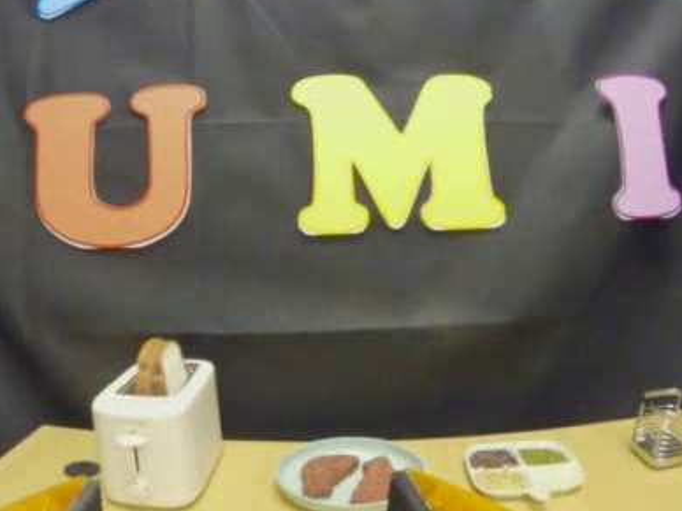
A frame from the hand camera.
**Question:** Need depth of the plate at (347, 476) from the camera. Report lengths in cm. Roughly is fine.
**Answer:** I'd estimate 67 cm.

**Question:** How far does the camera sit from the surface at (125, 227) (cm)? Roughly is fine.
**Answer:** 87 cm.

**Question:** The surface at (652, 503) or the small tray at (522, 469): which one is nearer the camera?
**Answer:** The surface at (652, 503) is nearer.

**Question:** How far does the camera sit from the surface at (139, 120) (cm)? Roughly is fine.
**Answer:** It's about 88 cm away.

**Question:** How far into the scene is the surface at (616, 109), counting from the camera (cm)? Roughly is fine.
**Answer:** The surface at (616, 109) sits about 96 cm away.

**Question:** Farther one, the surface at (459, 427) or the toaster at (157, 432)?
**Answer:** The surface at (459, 427), it's more distant.

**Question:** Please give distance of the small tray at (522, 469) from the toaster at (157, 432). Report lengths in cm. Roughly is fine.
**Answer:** The distance is about 48 cm.

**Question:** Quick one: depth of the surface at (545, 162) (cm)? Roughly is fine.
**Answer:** That's 95 cm.

